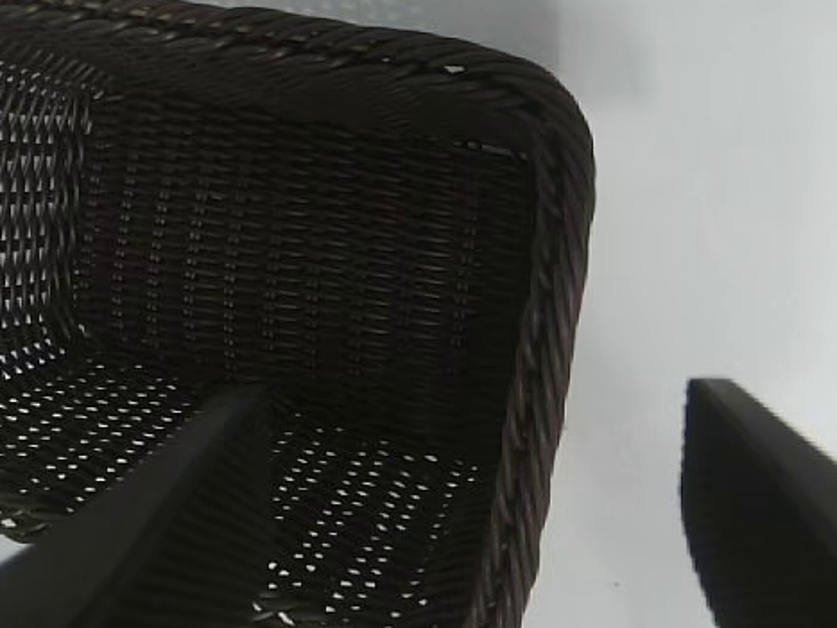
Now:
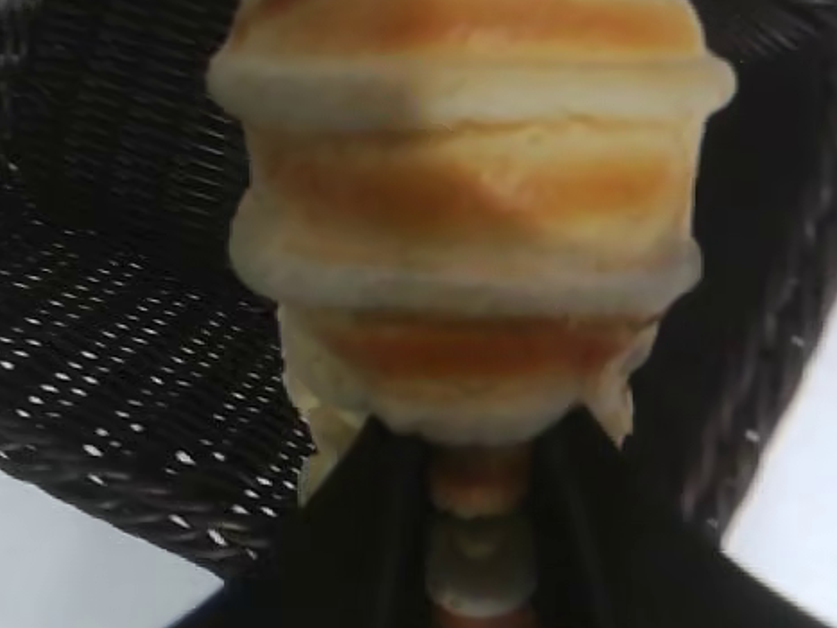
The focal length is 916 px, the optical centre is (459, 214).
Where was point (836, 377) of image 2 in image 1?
[647, 358]
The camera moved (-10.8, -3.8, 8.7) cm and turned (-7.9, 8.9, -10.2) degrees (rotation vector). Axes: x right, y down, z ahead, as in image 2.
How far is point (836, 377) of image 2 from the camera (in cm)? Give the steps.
In image 1: (647, 358)
Lens distortion: small
Corrected for the turn = (647, 358) rotated by (7.9, -8.9, 10.2) degrees = (485, 247)
Parallax in x = 485 - 836 = -351 px
Pixels from centre = 485 - 459 = 26 px
Depth = (focal length * move right - pixels from centre * move ahead) / parallax = (916 * (-10.8) - 26 * 8.7) / (-351) = (-9892.8 - 226.2) / (-351) = -10119 / (-351) = 28.8 cm
